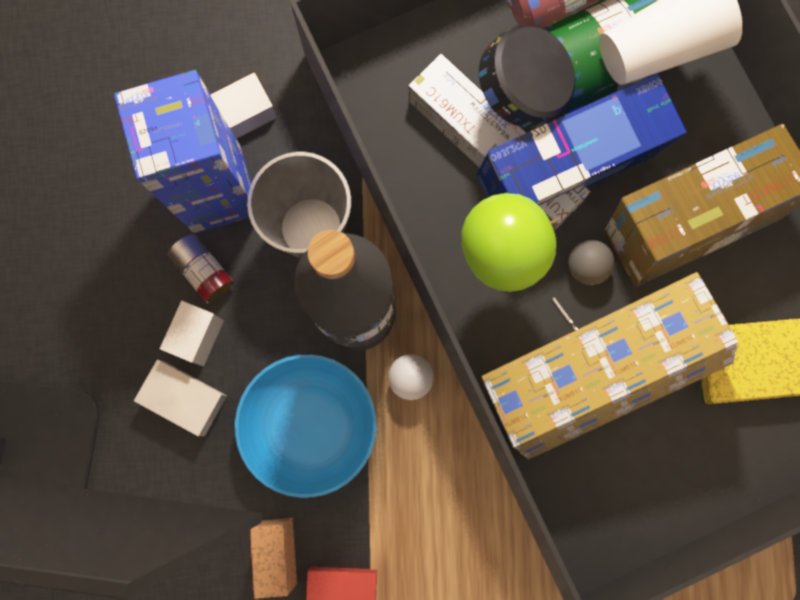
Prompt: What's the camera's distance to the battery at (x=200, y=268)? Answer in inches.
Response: 34.8 inches

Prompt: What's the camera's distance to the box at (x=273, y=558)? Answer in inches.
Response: 31.9 inches

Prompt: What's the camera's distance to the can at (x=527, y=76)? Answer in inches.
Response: 31.6 inches

